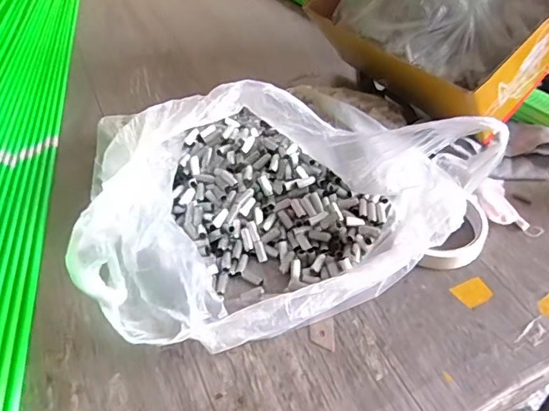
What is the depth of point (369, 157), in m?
0.36
